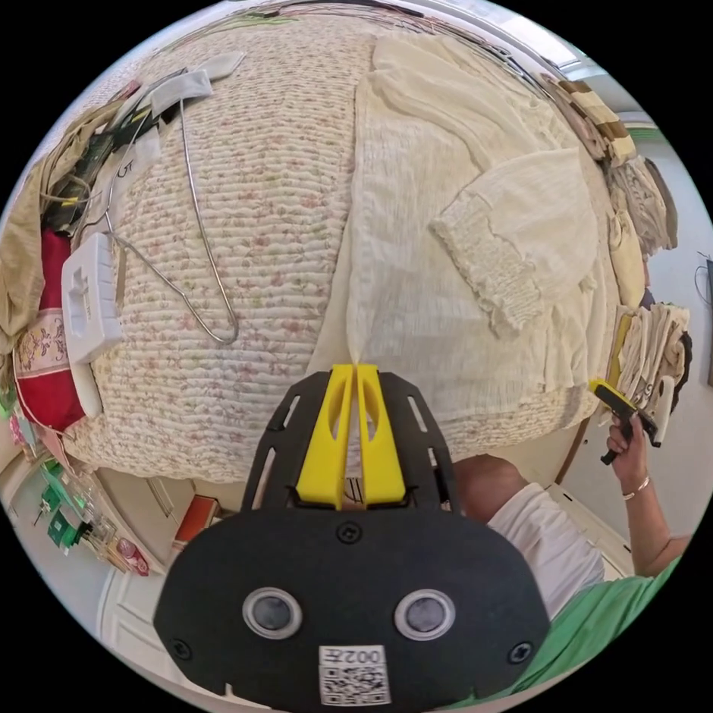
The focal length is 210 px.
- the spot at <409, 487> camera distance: 0.061 meters
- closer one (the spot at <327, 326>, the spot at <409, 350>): The spot at <327, 326>
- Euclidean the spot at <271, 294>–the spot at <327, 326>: 0.058 meters
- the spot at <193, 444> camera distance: 0.185 meters
